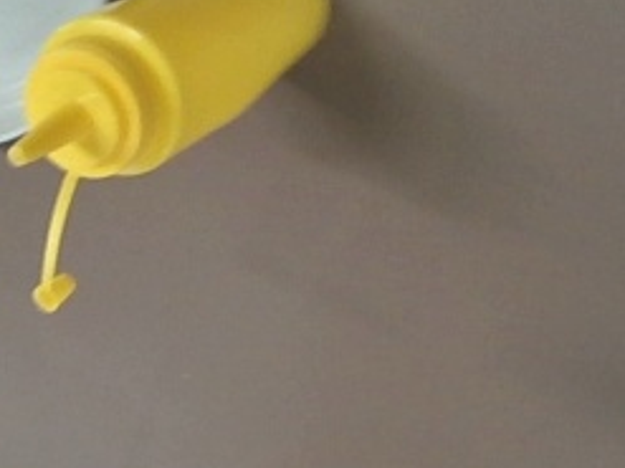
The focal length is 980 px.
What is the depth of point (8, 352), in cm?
55.7
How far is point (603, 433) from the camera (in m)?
0.40
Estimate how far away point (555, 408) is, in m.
0.40
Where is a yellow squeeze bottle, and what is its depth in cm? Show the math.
Pixel: (153, 72)
Edges: (65, 25), (189, 145)
Apparent span = √((189 − 65)² + (145 − 25)²) = 173 px
Physical span ≈ 4.7 cm
Depth = focal length × physical span ÷ apparent span = 980 × 4.7 ÷ 173 = 26.6 cm
